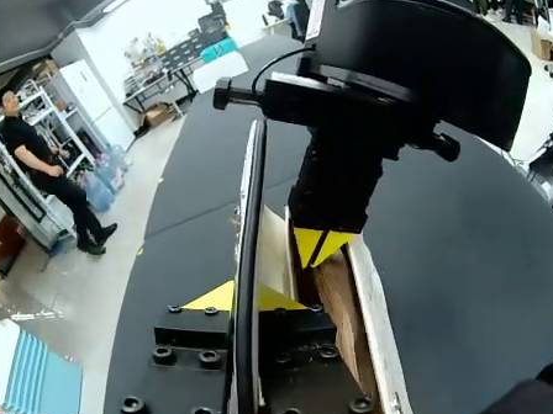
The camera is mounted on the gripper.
- Quick one: pixel (x=388, y=174) nearer the lens than pixel (x=193, y=33)?
- yes
- Quick one: pixel (x=152, y=272) nearer the lens than pixel (x=294, y=346)?
- no
- Quick one: pixel (x=142, y=57) nearer the lens than pixel (x=126, y=348)?
- no
- Tell me the distance from the viewpoint to pixel (x=142, y=36).
- 423.9 centimeters
- Give an estimate of the distance between pixel (x=142, y=57) and pixel (x=193, y=33).
- 135.6 centimeters
